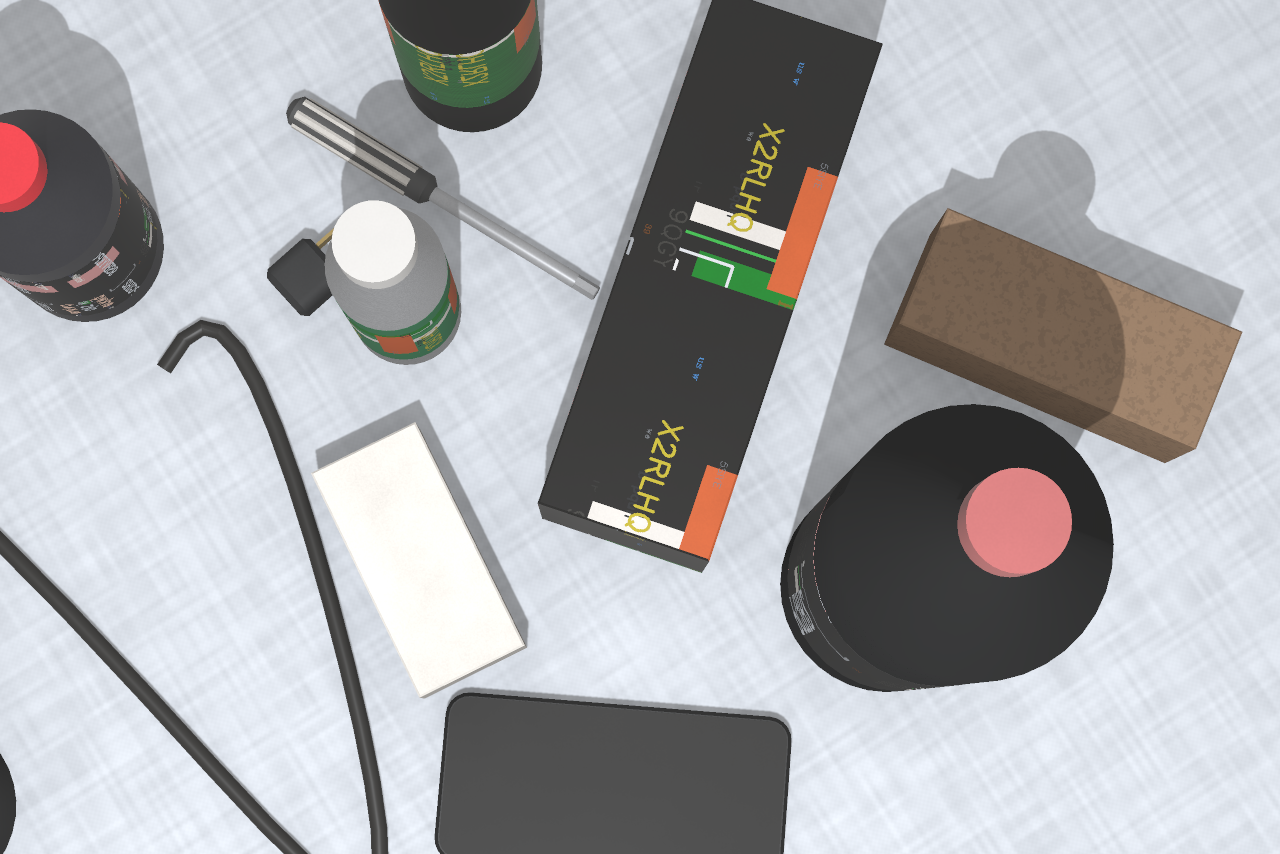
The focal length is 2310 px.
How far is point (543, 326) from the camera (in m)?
0.973
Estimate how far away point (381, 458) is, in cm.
93.5
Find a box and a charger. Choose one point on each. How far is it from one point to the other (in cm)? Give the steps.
Box: at (418, 560), depth: about 93.0 cm
Charger: at (302, 275), depth: about 95.6 cm
Gap across the image: about 12.7 cm
Depth gap = 95.6 - 93.0 = 2.6 cm
Total distance = sqrt(gap across the image^2 + depth gap^2) = sqrt(12.7^2 + 2.6^2) = 13.0 cm
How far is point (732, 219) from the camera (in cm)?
90.8
